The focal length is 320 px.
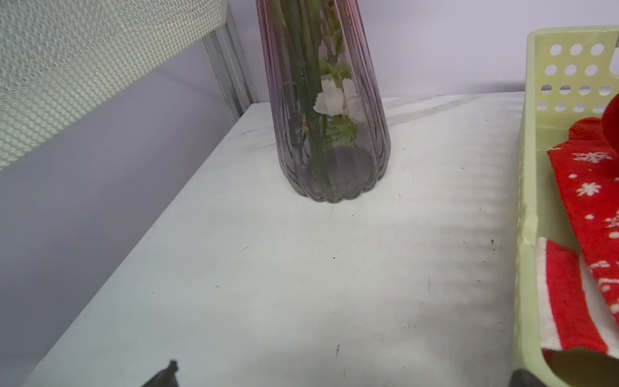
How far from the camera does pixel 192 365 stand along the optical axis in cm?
21.0

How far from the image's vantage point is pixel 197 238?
29.9 centimetres

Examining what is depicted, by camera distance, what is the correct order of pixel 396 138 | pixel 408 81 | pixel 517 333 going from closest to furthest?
1. pixel 517 333
2. pixel 396 138
3. pixel 408 81

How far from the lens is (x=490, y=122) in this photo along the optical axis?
32.1cm

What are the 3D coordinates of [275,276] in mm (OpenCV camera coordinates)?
(-24, 58, 245)

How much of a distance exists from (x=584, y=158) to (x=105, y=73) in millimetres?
304

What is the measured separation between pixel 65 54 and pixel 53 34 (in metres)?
0.010

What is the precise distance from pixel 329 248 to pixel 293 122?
3.66 inches

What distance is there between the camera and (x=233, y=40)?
0.456 m

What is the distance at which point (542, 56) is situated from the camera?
0.261 m

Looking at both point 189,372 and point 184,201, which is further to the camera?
point 184,201

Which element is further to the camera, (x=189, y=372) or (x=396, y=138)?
(x=396, y=138)

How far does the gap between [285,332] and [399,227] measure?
11.0 cm

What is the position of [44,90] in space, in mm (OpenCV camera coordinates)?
(-108, -39, 150)

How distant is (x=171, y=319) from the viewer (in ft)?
0.792

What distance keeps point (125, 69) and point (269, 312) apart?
0.158 metres

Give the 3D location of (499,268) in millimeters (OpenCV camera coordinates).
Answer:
(125, 46, 200)

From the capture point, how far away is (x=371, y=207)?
10.73 inches

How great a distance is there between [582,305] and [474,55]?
31.5 centimetres

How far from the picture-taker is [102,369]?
0.743 feet

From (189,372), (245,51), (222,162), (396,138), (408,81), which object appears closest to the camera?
(189,372)

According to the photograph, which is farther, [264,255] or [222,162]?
[222,162]

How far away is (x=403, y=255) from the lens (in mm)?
228
